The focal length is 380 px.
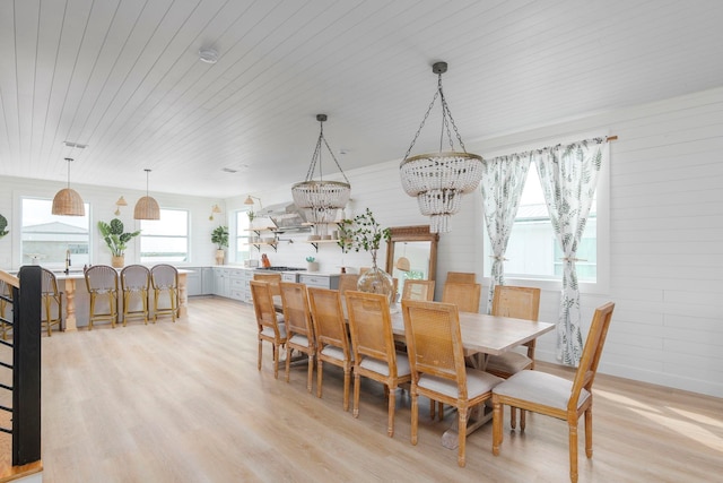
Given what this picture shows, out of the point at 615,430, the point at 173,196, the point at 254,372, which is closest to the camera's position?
the point at 615,430

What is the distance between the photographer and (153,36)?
2.53 m

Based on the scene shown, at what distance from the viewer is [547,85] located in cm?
330

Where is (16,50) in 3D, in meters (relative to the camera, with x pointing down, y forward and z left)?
(-1.35, 2.70, 2.45)

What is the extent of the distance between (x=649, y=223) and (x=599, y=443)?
7.54ft

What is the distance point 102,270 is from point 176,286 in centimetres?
119

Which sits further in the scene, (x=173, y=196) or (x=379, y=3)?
(x=173, y=196)

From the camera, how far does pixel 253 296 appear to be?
13.4 feet

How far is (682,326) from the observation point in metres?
3.54

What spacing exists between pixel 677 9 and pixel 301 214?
597 cm

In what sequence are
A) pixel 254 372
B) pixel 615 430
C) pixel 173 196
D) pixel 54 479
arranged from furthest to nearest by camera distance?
pixel 173 196
pixel 254 372
pixel 615 430
pixel 54 479

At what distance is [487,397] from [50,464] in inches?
106

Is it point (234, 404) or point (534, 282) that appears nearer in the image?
point (234, 404)

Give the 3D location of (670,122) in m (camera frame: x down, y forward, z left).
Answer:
(-1.12, 3.61, -2.93)

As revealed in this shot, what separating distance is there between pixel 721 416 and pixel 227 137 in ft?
18.2

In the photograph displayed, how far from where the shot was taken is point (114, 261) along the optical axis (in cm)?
812

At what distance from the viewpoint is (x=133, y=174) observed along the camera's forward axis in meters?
7.08

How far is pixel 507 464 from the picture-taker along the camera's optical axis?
2.30 metres

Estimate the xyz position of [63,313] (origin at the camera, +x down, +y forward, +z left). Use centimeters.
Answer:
(114, 597, 467)

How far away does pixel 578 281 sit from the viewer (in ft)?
13.7

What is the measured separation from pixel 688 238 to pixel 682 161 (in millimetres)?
717

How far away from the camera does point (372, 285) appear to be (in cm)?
336

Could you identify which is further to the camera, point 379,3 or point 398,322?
point 398,322
